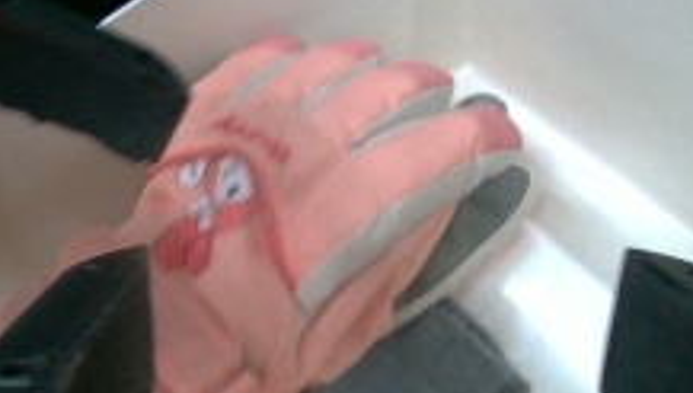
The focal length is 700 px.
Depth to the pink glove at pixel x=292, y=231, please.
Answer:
Depth: 0.221 m.
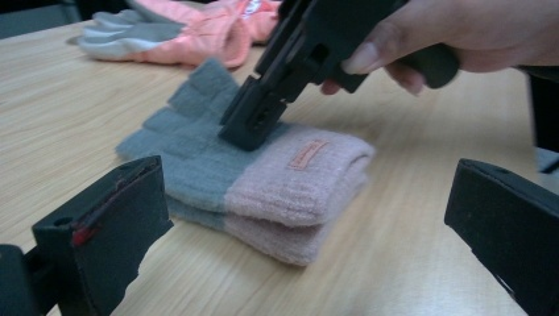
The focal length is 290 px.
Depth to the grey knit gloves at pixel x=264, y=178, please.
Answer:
Depth: 0.148 m.
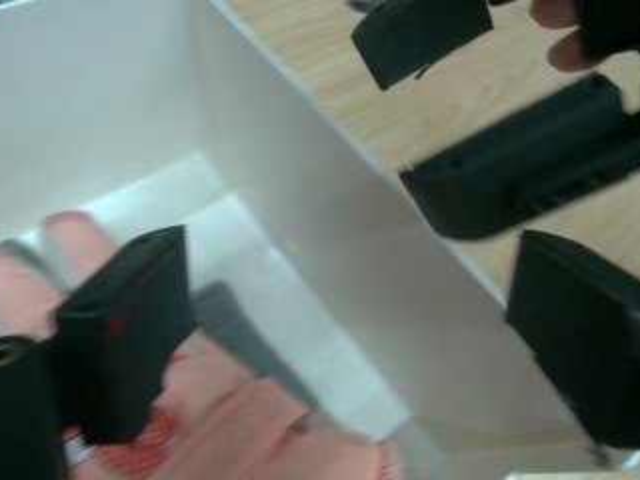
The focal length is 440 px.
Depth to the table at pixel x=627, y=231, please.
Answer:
Depth: 0.378 m.
